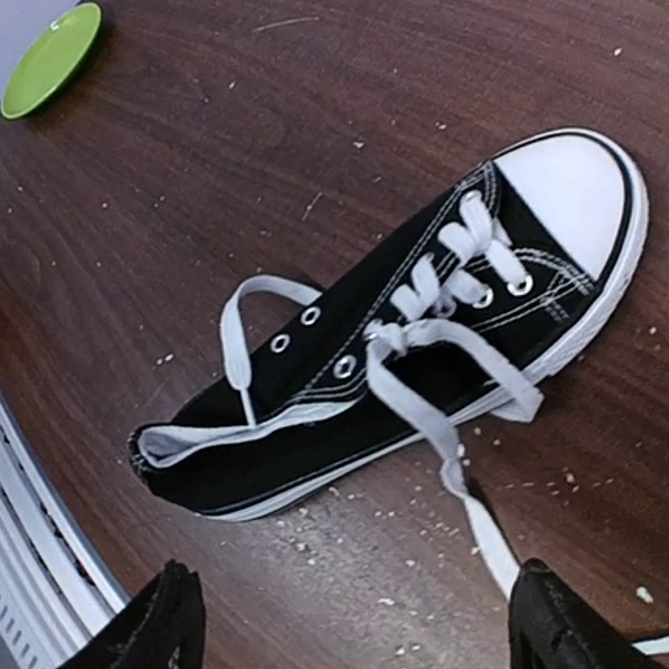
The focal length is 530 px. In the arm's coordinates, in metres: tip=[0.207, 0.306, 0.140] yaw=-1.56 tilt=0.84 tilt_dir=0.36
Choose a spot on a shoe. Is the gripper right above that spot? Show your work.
Shoe: pixel (514, 266)
Going straight down, the gripper lands at: (464, 537)
Error right in the picture ≈ 0.033 m
Error up in the picture ≈ 0.102 m
Picture right, in the arm's axes = (cos(yaw), sin(yaw)) = (cos(-1.56), sin(-1.56)) = (0.011, -1.000)
Picture up, in the arm's axes = (-sin(yaw), cos(yaw)) = (1.000, 0.011)
Move = error right * picture right + error up * picture up = 0.033 * (0.011, -1.000) + 0.102 * (1.000, 0.011) = (0.102, -0.032) m
Goal = tip + move = (0.207, 0.306) + (0.102, -0.032) = (0.309, 0.274) m
Length of the move = sqrt(0.102^2 + (-0.032)^2) = 0.107 m
Lined up (within 0.02 m)? 0.107 >= 0.02, so no
